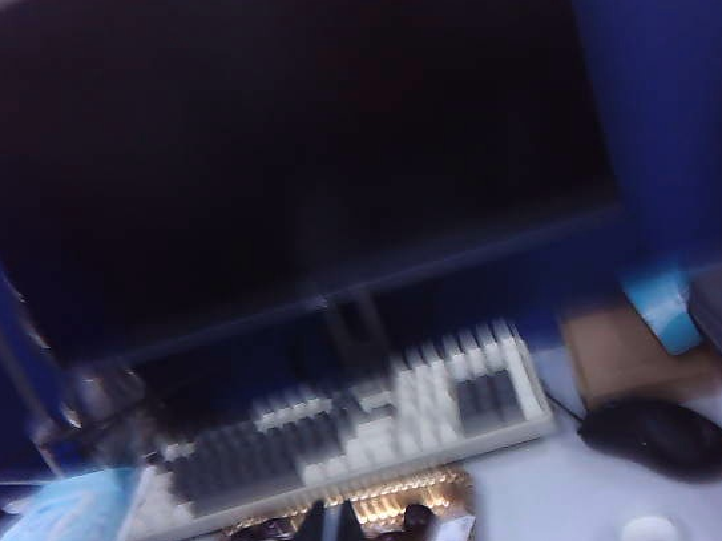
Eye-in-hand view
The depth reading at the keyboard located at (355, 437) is 60.8 centimeters.
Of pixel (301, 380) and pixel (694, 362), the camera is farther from pixel (301, 380).
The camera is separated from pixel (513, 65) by 49.6 centimeters.
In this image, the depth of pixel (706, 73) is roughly 57.5 centimeters.
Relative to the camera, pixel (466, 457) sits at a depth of 57.8 centimeters.
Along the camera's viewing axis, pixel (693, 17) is 55.9 centimeters out.
